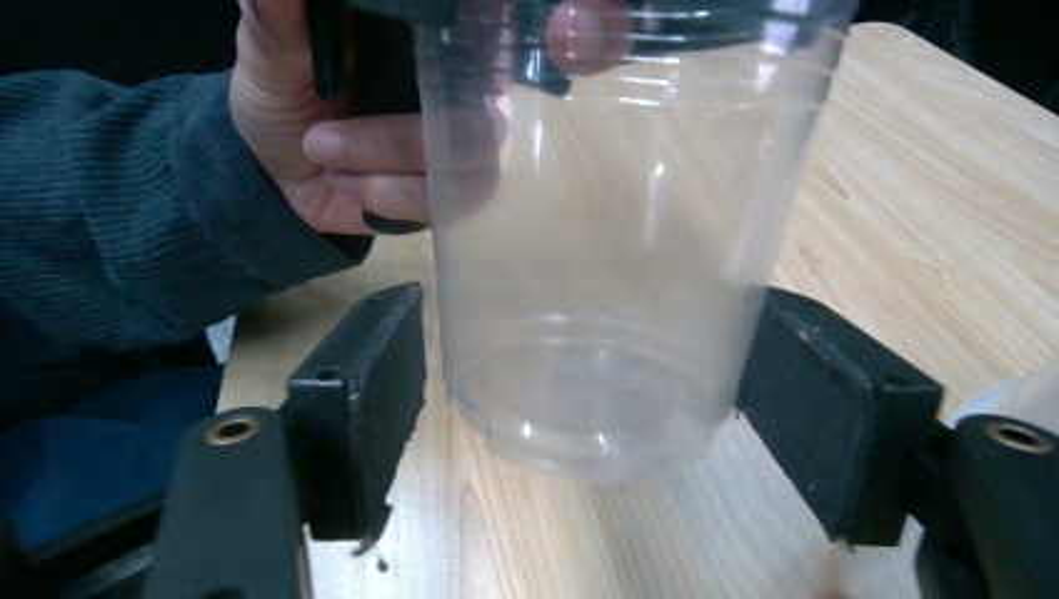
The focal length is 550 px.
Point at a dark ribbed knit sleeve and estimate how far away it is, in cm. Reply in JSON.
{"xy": [153, 230], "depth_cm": 22.1}
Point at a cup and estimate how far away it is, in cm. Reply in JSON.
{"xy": [620, 116], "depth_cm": 7.0}
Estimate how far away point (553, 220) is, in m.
0.071
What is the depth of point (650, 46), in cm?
7.1
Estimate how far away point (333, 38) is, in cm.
11.0
